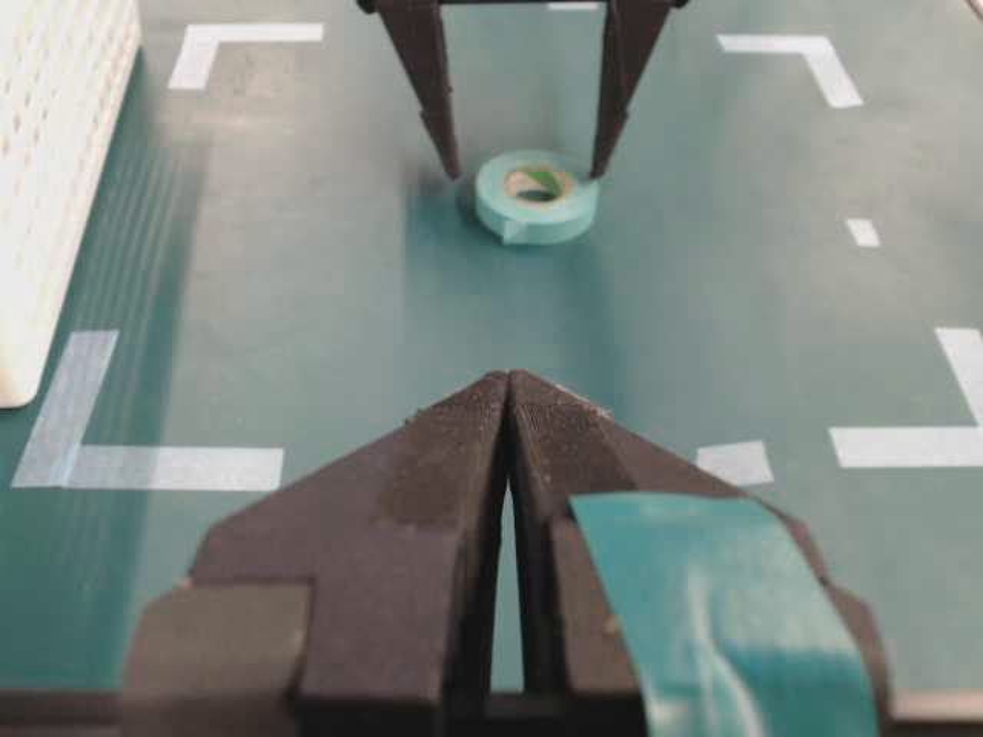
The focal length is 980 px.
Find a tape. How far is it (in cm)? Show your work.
Pixel: (538, 195)
Edge pixels: (476, 197), (596, 197)
Span in the image = 596 − 476 = 120 px
True span ≈ 5.2 cm
Distance from the camera = focal length × true span ÷ span in the image = 980 × 5.2 ÷ 120 = 42.5 cm
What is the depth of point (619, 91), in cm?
38.2
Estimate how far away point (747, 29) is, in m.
0.546
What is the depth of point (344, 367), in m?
0.361
